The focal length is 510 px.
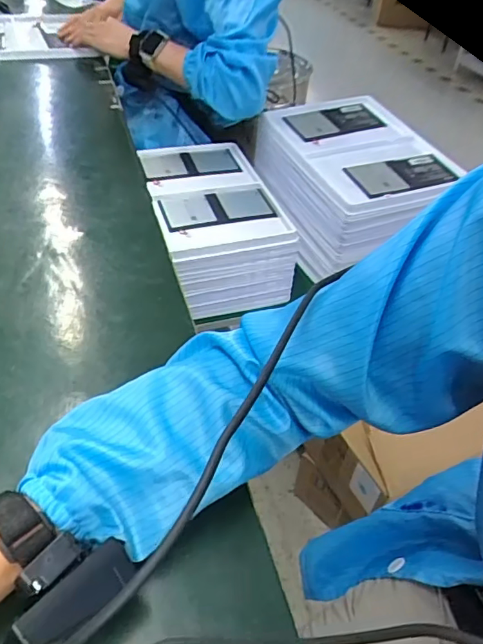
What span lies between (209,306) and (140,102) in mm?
560

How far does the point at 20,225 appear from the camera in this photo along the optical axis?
588 millimetres

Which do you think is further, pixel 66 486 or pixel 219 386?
pixel 219 386

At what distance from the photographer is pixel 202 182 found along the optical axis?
2.884ft

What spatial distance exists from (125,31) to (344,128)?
18.14 inches

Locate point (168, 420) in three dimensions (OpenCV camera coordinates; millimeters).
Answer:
(-49, 66, 340)

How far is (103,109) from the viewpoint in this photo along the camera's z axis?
0.845m

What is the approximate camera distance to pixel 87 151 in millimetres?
729

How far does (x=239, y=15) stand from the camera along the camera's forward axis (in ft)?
2.697

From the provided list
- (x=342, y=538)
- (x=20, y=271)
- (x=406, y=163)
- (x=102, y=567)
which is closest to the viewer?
(x=102, y=567)

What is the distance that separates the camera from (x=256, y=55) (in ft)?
2.753

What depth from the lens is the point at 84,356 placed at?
45.3 centimetres

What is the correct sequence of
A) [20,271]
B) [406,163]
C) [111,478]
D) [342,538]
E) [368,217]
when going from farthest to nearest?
[406,163], [368,217], [342,538], [20,271], [111,478]

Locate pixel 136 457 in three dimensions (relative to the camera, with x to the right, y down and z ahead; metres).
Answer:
(-0.065, 0.084, 0.317)

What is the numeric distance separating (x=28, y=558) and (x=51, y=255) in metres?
0.347

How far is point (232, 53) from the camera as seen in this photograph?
2.779ft

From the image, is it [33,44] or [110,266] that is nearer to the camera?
[110,266]

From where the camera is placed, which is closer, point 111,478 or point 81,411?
point 111,478

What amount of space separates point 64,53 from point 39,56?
0.049 m

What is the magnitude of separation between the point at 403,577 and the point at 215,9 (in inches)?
34.25

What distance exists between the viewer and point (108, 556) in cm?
28.7

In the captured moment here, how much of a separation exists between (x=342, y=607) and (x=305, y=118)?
0.787 metres

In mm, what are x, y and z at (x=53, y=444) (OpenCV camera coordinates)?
(-117, 77, 318)
